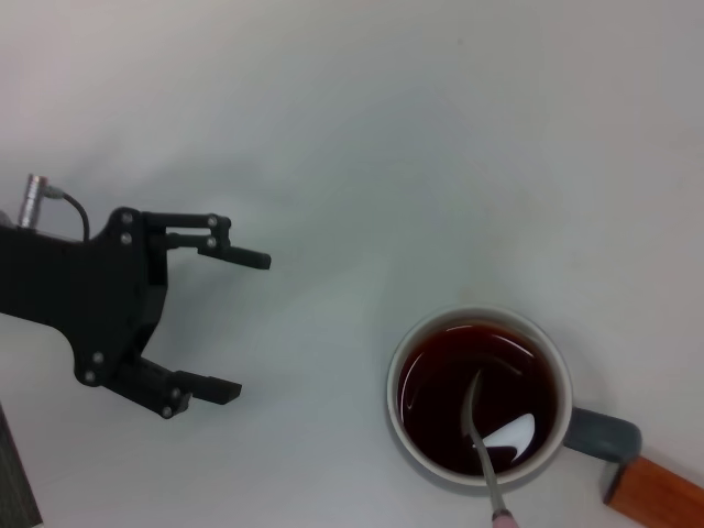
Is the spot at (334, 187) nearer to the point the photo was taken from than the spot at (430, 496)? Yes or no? no
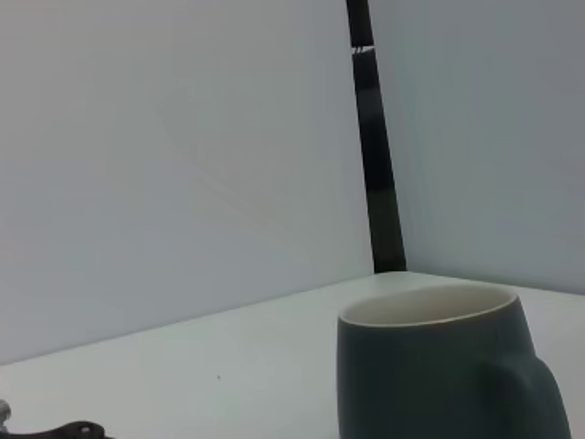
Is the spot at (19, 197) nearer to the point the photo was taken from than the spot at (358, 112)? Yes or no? yes
